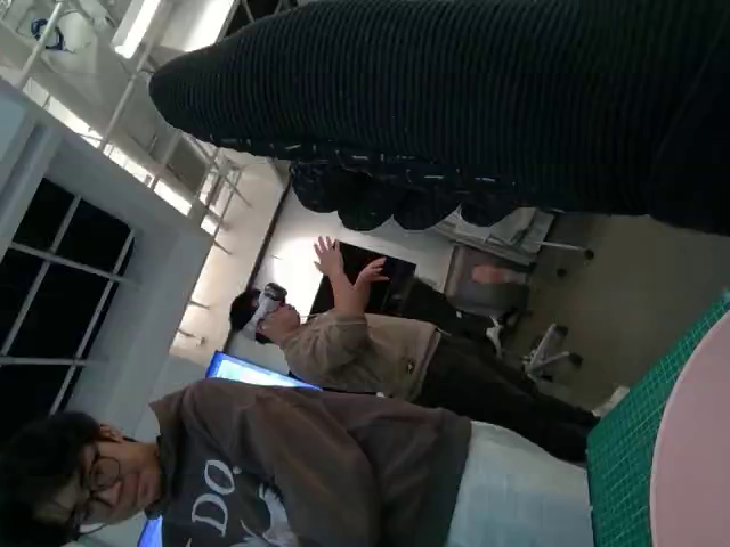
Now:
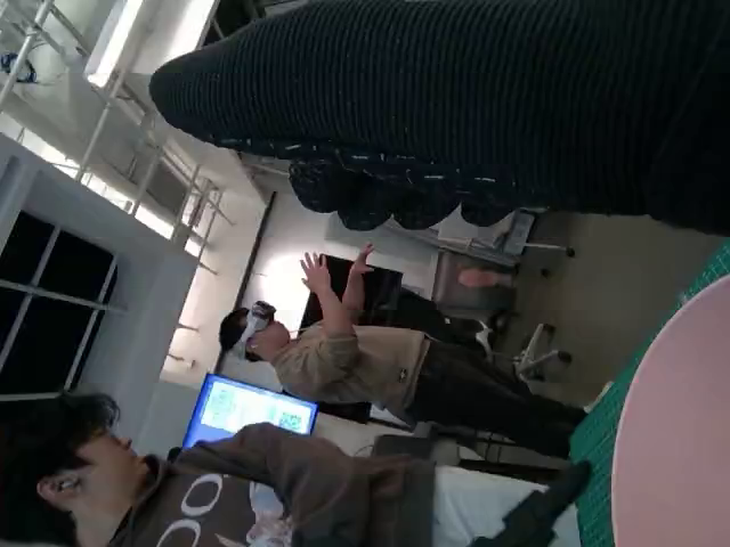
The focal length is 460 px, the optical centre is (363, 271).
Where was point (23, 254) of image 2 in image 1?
[43, 221]
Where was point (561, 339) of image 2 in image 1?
[573, 340]
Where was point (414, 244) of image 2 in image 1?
[430, 236]
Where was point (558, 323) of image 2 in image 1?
[570, 324]
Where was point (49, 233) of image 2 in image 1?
[69, 201]
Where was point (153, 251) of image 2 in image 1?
[169, 227]
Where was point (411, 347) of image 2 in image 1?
[421, 338]
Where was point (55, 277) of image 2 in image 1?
[73, 245]
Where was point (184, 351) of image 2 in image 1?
[194, 328]
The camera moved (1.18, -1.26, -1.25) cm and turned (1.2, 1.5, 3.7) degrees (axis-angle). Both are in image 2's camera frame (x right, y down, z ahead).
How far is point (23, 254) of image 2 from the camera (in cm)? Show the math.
Same point in image 1: (43, 221)
Lens distortion: small
Without the rotation = (43, 221) rotated by (-1.2, -1.5, -3.7) degrees = (23, 251)
Disparity in y = 251 - 254 = -3 px, too small to triangulate
Depth ≈ 249.1 cm
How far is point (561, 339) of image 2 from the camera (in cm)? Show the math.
Same point in image 1: (573, 340)
Lens distortion: small
Without the rotation = (573, 340) rotated by (-1.2, -1.5, -3.7) degrees = (564, 336)
Disparity in x = 564 - 561 = 3 px, too small to triangulate
Depth ≈ 269.8 cm
